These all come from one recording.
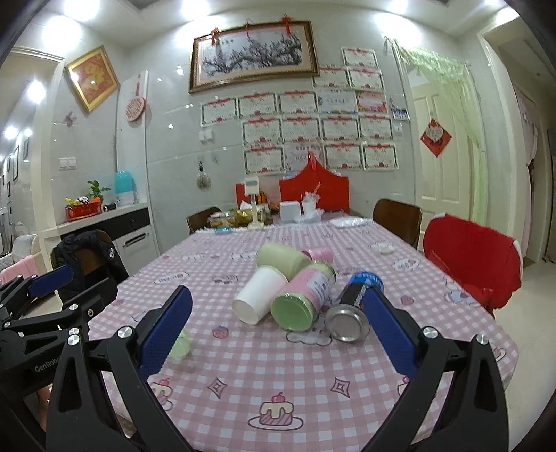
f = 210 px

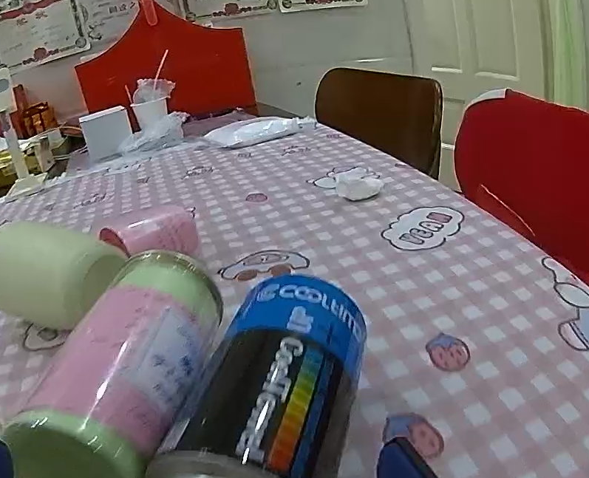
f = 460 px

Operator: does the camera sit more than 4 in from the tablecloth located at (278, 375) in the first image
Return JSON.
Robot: {"result": true}
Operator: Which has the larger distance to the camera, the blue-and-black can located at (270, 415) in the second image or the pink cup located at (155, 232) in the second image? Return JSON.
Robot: {"result": "pink cup"}
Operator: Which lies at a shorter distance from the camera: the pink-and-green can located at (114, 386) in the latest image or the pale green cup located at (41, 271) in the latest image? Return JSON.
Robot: {"result": "pink-and-green can"}
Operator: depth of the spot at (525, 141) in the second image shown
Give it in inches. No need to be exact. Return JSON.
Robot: {"result_in": 22}
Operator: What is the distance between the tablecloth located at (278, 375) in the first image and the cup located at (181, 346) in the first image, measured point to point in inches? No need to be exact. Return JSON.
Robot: {"result_in": 5}
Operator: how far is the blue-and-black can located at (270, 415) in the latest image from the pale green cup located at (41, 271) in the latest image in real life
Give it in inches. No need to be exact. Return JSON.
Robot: {"result_in": 8}
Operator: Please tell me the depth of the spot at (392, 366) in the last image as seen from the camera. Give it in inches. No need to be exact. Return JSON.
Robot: {"result_in": 10}
